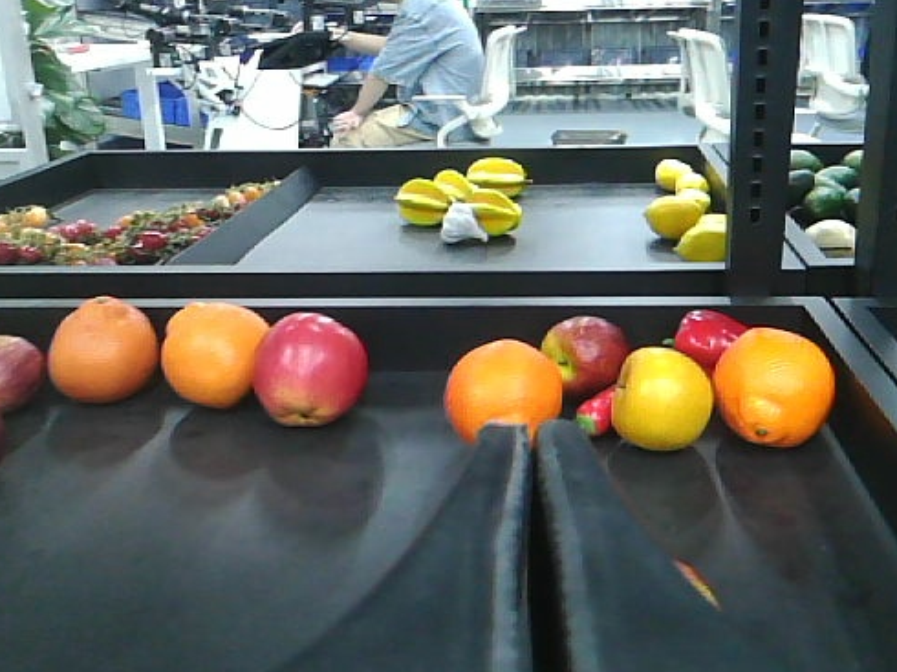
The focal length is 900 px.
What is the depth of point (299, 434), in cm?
77.3
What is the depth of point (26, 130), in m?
1.553
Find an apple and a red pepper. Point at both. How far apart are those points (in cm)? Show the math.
Apple: pixel (310, 374), depth ≈ 74.8 cm
Red pepper: pixel (705, 332), depth ≈ 81.1 cm
Gap across the image ≈ 34.0 cm
Depth gap = 81.1 - 74.8 = 6.3 cm
Total distance = sqrt(gap across the image^2 + depth gap^2) = sqrt(34.0^2 + 6.3^2) = 34.6 cm
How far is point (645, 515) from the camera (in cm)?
64.1
